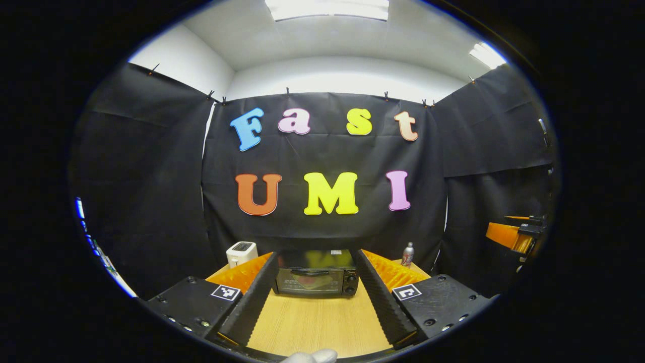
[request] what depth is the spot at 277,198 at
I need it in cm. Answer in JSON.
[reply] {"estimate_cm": 95}
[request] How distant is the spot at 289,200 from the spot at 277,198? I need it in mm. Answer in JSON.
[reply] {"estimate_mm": 76}
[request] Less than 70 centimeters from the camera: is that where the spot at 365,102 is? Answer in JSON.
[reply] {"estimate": false}
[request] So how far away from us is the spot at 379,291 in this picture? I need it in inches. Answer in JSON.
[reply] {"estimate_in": 3}
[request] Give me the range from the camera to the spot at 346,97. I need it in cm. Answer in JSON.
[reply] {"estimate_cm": 105}
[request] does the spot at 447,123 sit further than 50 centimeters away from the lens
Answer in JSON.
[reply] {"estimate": true}
